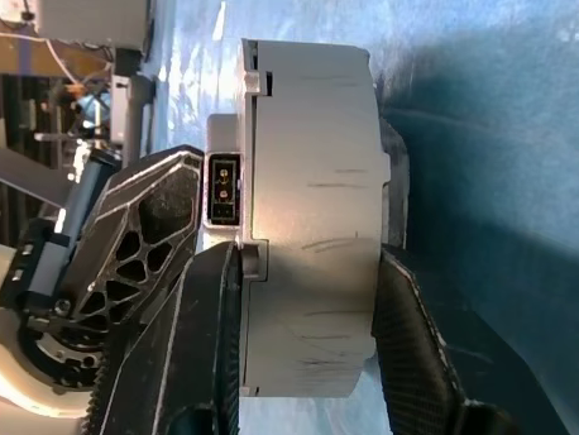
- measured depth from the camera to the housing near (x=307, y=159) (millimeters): 92
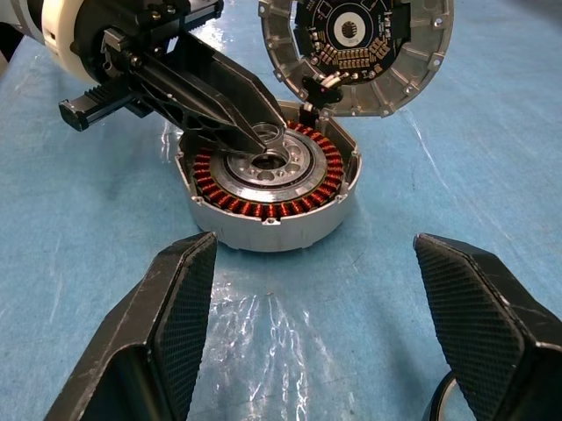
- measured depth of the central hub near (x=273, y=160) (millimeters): 178
